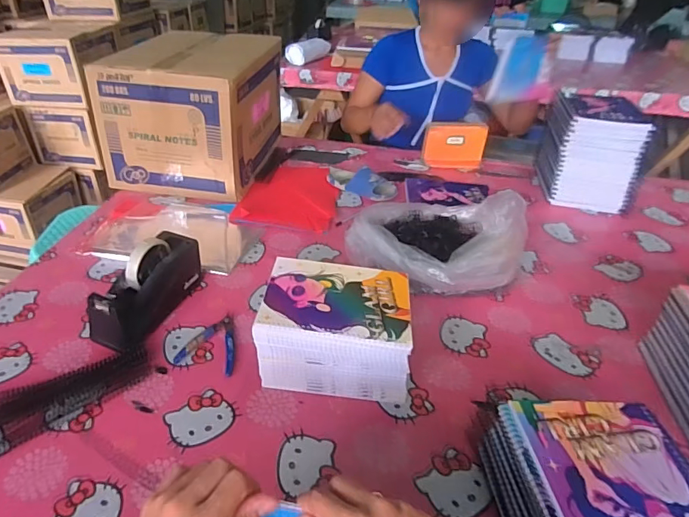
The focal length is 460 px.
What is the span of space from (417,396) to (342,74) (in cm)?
191.6

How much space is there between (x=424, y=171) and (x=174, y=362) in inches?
34.98

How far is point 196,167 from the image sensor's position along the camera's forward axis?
101.0 cm

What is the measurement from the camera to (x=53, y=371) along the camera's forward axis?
0.630 m

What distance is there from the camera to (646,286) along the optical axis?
0.952 meters

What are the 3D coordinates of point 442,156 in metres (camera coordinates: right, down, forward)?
(0.263, -0.289, 1.295)

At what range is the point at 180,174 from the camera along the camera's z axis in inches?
40.54

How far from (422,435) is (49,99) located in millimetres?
2286

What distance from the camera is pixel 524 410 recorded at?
1.765 ft

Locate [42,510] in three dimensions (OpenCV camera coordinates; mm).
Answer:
(-335, 276, 488)

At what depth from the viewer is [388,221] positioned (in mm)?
936

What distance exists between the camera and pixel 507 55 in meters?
1.129

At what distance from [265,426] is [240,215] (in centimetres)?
51.4

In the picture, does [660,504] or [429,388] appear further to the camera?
[429,388]

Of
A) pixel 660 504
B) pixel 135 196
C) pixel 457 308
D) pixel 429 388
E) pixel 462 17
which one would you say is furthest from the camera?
pixel 462 17

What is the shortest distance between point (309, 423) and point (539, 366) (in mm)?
366

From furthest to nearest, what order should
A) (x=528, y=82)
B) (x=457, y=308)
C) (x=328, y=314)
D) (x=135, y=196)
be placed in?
(x=528, y=82) → (x=135, y=196) → (x=457, y=308) → (x=328, y=314)

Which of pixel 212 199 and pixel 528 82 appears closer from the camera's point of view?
pixel 212 199

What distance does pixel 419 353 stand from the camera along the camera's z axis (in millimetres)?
740

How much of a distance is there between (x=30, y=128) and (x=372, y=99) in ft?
5.839

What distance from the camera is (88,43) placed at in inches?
76.62

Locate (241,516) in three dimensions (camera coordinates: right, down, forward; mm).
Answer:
(-80, 192, 353)

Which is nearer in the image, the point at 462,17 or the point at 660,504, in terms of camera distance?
the point at 660,504
